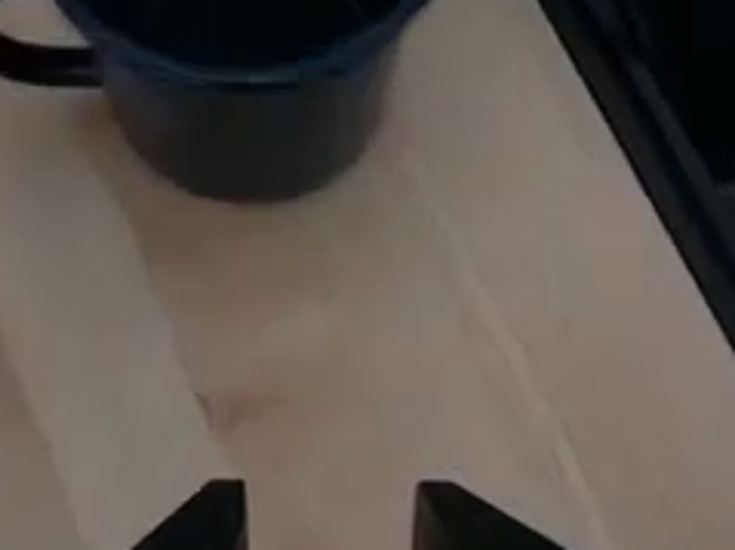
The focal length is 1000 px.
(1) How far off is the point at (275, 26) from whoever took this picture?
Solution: I'd say 32.4 centimetres.
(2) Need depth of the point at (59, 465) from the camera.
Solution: Depth: 27.6 centimetres.
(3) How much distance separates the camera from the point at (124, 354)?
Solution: The depth is 28.8 centimetres.
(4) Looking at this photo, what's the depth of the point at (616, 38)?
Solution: 33.3 centimetres, roughly.
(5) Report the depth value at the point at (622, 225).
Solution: 31.6 centimetres from the camera.
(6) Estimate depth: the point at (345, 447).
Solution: About 28.7 centimetres.
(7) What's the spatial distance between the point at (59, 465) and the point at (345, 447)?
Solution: Roughly 8.3 centimetres.
